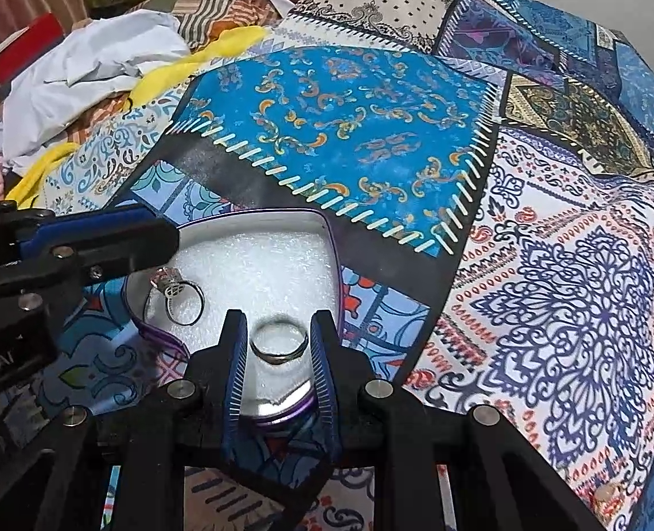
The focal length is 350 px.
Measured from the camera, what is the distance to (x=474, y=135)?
237 millimetres

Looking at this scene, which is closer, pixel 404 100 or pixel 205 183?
pixel 205 183

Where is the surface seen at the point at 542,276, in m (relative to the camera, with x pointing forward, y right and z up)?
(0.167, 0.118, -0.008)

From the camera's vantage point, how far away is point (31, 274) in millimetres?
71

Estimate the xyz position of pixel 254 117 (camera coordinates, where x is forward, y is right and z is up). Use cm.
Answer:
(22.0, -4.7, 9.9)

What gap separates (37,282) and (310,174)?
0.576ft

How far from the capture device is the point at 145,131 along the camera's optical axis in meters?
0.237

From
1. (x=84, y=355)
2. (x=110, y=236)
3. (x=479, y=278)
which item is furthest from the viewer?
(x=479, y=278)

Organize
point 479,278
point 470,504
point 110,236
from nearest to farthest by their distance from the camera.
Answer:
point 470,504
point 110,236
point 479,278

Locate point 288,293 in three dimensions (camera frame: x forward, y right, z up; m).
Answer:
(0.157, -0.017, -0.012)

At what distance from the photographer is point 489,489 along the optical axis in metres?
0.053

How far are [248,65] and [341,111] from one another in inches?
3.27

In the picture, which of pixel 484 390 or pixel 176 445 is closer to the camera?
pixel 176 445

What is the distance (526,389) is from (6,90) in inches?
48.16

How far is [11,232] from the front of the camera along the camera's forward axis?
3.87 inches

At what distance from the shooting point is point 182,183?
0.658 ft

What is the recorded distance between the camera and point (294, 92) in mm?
238

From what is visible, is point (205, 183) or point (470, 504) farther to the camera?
point (205, 183)

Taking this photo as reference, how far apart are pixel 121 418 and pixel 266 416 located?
2.43 inches

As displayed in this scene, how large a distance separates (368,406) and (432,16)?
0.535 metres

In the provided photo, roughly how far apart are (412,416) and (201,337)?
0.329 feet

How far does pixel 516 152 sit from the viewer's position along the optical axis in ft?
0.739

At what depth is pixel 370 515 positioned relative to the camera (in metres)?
0.100
